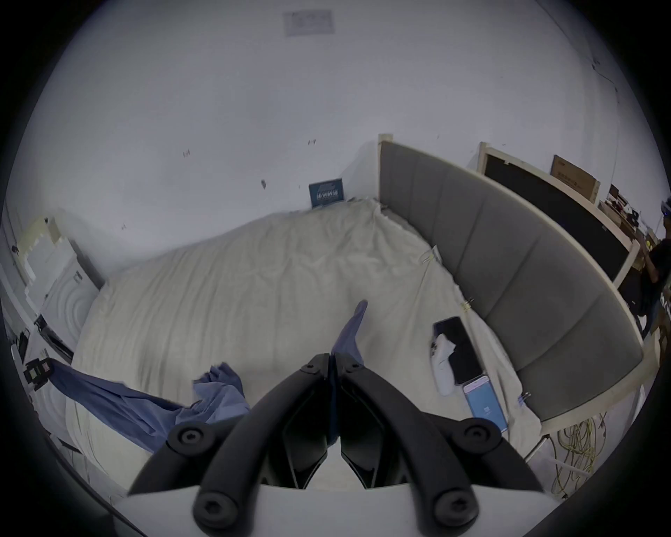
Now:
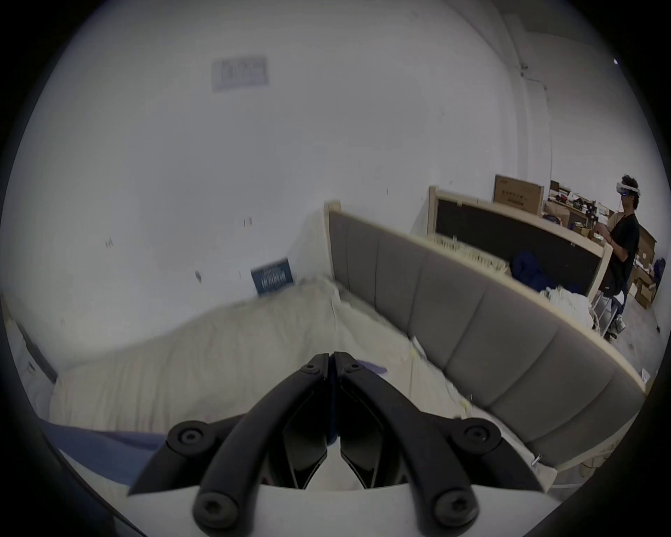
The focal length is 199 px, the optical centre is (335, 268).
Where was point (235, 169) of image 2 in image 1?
[303, 100]
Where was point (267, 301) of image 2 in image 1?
[319, 209]
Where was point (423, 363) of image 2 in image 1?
[437, 264]
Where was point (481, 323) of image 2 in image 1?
[483, 223]
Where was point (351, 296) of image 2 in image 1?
[390, 212]
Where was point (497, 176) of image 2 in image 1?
[556, 157]
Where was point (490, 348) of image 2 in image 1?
[490, 247]
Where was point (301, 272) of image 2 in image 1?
[351, 192]
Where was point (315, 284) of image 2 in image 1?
[362, 201]
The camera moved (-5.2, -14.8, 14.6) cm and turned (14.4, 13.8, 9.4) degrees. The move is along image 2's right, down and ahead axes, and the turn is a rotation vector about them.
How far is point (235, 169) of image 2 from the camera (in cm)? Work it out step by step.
Same point in image 1: (303, 100)
Lens distortion: too large to triangulate
Estimated depth ≈ 61.1 cm
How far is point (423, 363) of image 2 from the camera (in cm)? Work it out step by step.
Same point in image 1: (437, 264)
Lens distortion: too large to triangulate
Estimated depth ≈ 43.5 cm
